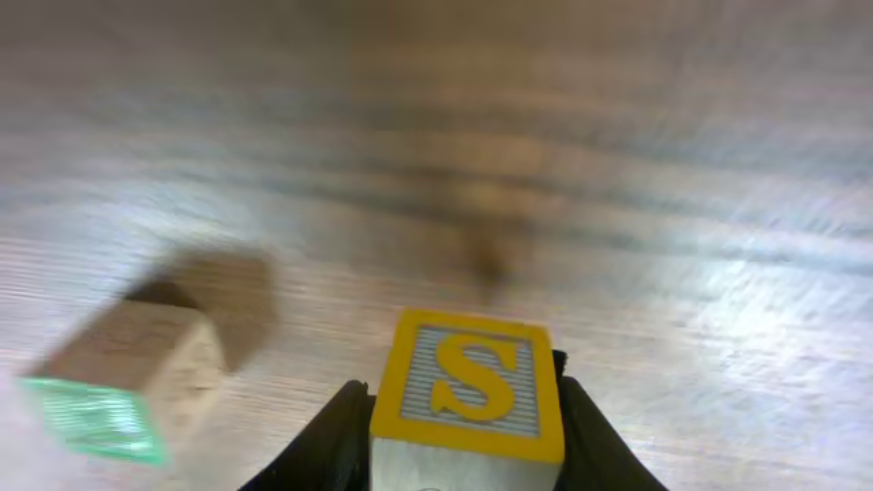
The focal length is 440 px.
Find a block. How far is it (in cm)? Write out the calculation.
Pixel: (465, 423)
Endpoints: (377, 400), (557, 400)
Size in pixels = 557 - 377 = 180 px
Real size ≈ 3.1 cm
Distance = focal length * real size / size in pixels = 440 * 3.1 / 180 = 7.6 cm
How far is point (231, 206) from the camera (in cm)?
10.8
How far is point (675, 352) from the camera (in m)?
0.112
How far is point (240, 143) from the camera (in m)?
0.099
